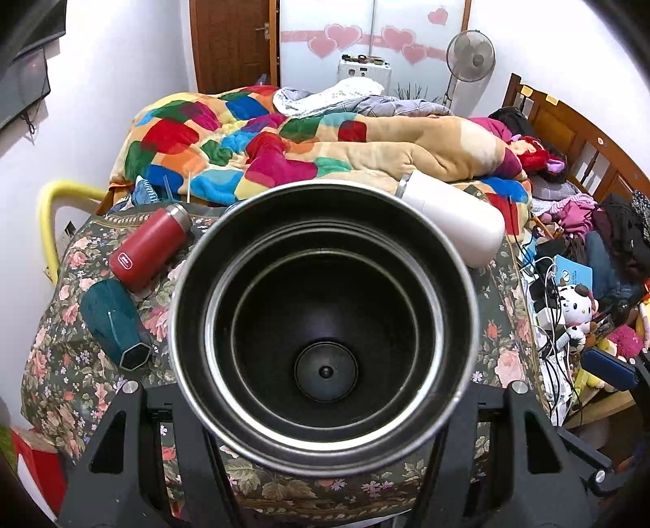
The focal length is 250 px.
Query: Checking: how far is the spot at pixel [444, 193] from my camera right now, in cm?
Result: 25.5 centimeters.
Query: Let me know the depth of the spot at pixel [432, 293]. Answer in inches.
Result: 3.4 inches.
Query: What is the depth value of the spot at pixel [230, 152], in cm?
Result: 65.2 centimeters.
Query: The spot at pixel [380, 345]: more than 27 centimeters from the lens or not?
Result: No.
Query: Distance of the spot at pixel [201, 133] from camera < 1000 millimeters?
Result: Yes.
